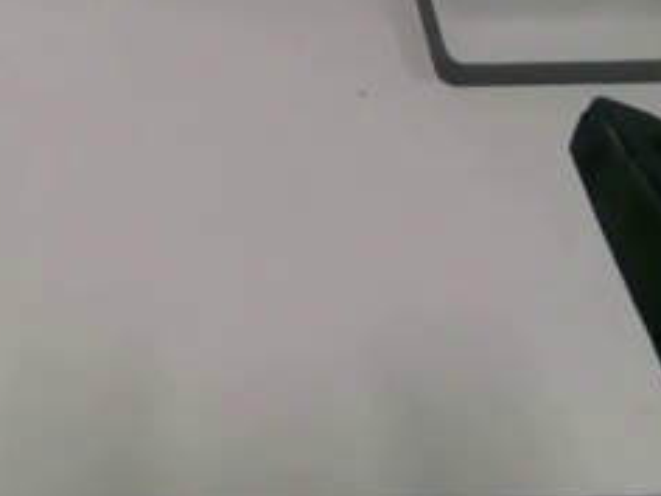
Prompt: What's the camera depth reading for the spot at [530, 133]?
Response: The spot at [530, 133] sits about 339 millimetres away.

Prompt: What's the camera depth reading for the spot at [189, 488]?
Response: The spot at [189, 488] sits about 257 millimetres away.

Prompt: What's the camera depth reading for the spot at [175, 480]?
Response: The spot at [175, 480] sits about 258 millimetres away.

Prompt: What's the camera depth reading for the spot at [35, 186]?
Response: The spot at [35, 186] sits about 298 millimetres away.

Prompt: What's the camera depth reading for the spot at [323, 63]?
Response: The spot at [323, 63] sits about 343 millimetres away.

Prompt: What's the camera depth reading for the spot at [460, 332]?
Response: The spot at [460, 332] sits about 295 millimetres away.

Prompt: Give an estimate of the distance between the spot at [323, 63] and the spot at [460, 332].
Response: It's about 114 millimetres.

Prompt: In this picture, how far from the camera is the spot at [334, 37]?
Response: About 351 millimetres from the camera.

